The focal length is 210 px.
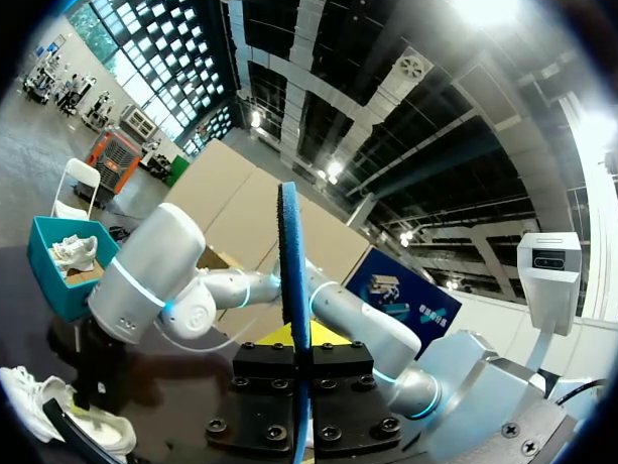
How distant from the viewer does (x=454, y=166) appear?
4378mm

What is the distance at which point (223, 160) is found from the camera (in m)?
2.30

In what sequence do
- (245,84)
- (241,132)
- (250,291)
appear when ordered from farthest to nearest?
(241,132) → (245,84) → (250,291)

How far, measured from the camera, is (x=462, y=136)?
3640 mm

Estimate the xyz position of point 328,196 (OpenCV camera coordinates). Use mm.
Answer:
(791, -1479, 8712)

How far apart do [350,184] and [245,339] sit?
24.184ft

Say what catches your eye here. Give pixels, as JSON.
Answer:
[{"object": "insole", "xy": [290, 266]}]

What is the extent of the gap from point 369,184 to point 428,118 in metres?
3.90

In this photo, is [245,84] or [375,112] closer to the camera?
[375,112]

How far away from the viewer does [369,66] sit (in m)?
3.58

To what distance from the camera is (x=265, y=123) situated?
820.6 cm

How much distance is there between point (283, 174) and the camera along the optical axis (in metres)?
8.56

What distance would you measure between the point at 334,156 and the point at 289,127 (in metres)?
2.00

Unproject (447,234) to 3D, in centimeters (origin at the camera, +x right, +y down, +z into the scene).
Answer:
(486.5, 4.5, 639.0)

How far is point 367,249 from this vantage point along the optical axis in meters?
2.14

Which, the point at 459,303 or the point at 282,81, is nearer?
the point at 459,303

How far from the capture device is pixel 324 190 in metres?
8.70

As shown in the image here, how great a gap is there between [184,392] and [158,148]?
8.70 meters
